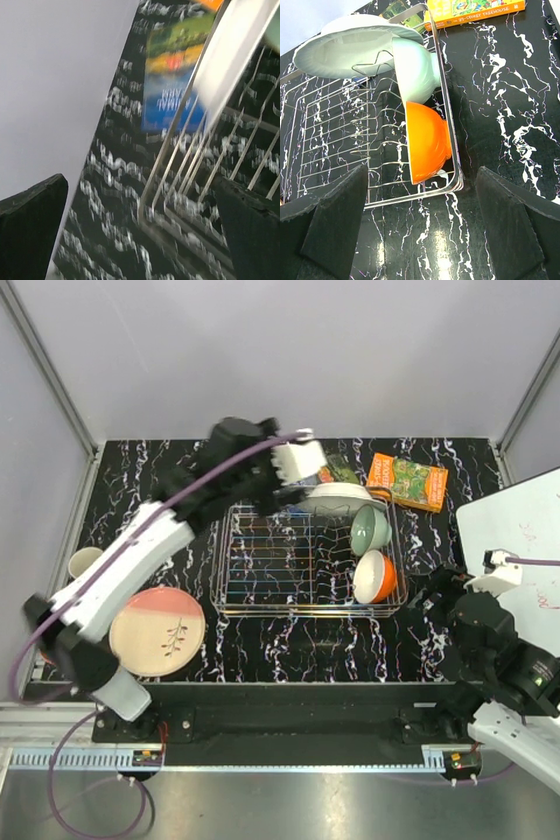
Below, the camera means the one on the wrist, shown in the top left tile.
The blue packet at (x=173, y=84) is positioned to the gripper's right.
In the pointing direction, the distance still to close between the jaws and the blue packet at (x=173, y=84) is 13 inches.
